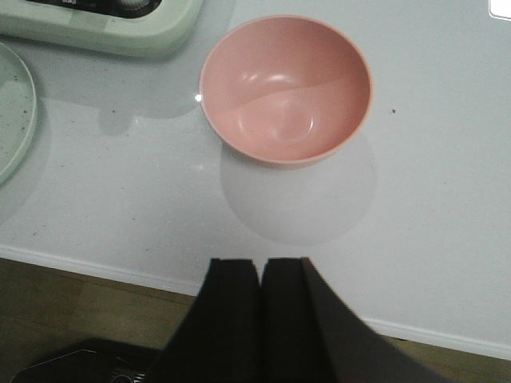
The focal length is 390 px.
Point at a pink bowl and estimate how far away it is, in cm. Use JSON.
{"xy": [284, 87], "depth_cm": 34.7}
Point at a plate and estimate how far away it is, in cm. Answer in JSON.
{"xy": [18, 101], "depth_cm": 36.5}
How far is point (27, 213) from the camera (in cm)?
33.3
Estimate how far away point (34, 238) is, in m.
0.326
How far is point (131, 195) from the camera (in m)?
0.338
